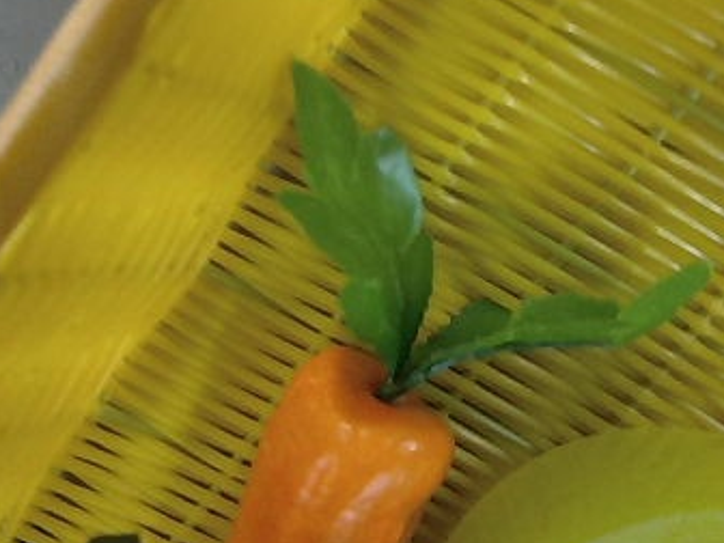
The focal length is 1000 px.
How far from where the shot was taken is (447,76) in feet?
0.71

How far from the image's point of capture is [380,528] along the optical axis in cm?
21.1

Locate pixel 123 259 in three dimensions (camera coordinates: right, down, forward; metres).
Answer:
(-0.048, -0.002, 0.203)

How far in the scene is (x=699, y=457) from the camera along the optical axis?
22.1 centimetres

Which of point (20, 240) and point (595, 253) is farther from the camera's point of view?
point (595, 253)

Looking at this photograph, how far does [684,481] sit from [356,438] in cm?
6.8

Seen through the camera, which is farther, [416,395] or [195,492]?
[195,492]

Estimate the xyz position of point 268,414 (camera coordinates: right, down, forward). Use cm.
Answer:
(-2.2, 3.4, 24.0)

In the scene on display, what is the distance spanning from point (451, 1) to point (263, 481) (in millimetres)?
111

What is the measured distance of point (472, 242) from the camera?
22.8 centimetres

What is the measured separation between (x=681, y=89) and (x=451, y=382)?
0.281ft

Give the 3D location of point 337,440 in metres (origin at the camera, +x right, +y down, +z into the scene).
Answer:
(-0.005, 0.034, 0.207)

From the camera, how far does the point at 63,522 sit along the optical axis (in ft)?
0.81

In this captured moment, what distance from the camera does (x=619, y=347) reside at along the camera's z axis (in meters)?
0.23

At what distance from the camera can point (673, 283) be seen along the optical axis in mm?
203

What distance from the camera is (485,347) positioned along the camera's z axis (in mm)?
210

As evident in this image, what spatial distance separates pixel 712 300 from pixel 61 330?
0.14 m

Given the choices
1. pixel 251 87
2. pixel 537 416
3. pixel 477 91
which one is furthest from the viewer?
pixel 537 416

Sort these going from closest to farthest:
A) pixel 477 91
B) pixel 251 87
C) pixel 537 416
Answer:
pixel 251 87 → pixel 477 91 → pixel 537 416

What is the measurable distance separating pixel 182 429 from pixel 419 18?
0.11 metres

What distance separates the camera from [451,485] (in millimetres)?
245

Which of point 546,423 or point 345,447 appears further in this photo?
point 546,423

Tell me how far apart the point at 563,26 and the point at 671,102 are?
1.16 inches
